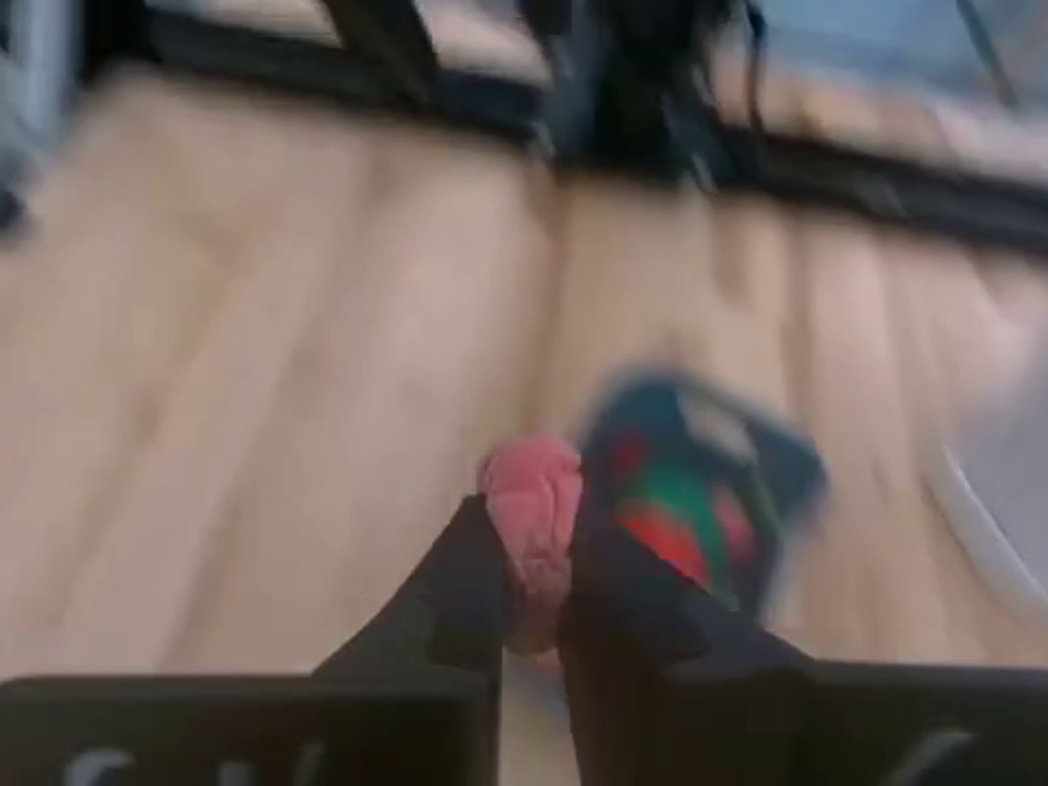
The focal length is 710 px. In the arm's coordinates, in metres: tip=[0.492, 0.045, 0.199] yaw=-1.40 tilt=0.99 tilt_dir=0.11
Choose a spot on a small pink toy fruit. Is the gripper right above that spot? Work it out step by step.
Small pink toy fruit: at (531, 507)
Where the gripper would land: (530, 518)
Offset right in the image ≈ -0.002 m
Offset up in the image ≈ -0.004 m
Image right, in the arm's axes = (cos(yaw), sin(yaw)) = (cos(-1.40), sin(-1.40)) = (0.170, -0.985)
Image up, in the arm's axes = (-sin(yaw), cos(yaw)) = (0.985, 0.170)
Move = offset right × image right + offset up × image up = -0.002 × (0.170, -0.985) + (-0.004) × (0.985, 0.170) = (-0.004, 0.001) m
Target = tip + move = (0.492, 0.045) + (-0.004, 0.001) = (0.488, 0.046) m
Distance to move = √((-0.004)² + 0.001²) = 0.004 m
Lined up (within 0.02 m)? 0.004 < 0.02, so yes
